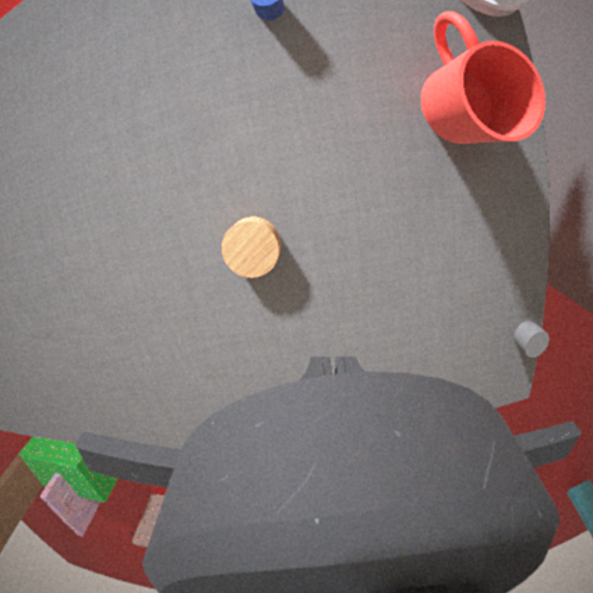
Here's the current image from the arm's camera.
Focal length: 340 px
aligned with the cylinder at (251, 247) within 2 cm?
no
Does reaching the cylinder at (530, 338) mean moving the hand left or right?
right
Estimate the gripper-frame move that brings the fingertips to the mug at (487, 87). In centimetres, please.
15 cm right, 14 cm up, 19 cm forward
How far should I advance the hand so its fingertips are level with the cylinder at (267, 0) in centimetres?
~17 cm
Along the direction of approach, how far does the cylinder at (251, 247) lie ahead of the tips in centimetres?
~18 cm
which direction should the robot hand go, and how much, to face the cylinder at (267, 0) straight on
In centimetres, please.
4 cm left, 20 cm up
